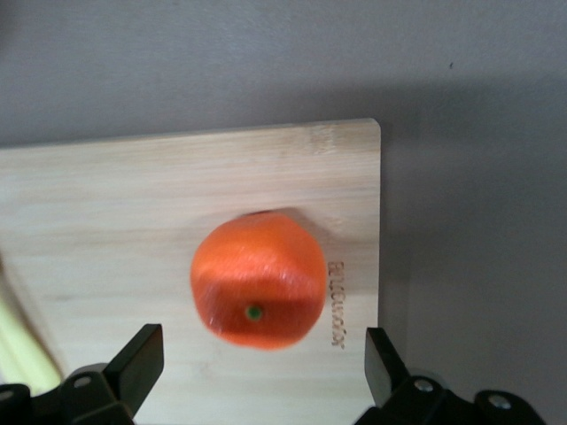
- If the left and right halves of the photo were swapped, would the part of the wooden cutting board near (104, 219) end up in the right half?
- yes
- Compared with panning left, does panning the camera right carry less or more chance of the wooden cutting board near (104, 219) blocking the middle of the view?
- less
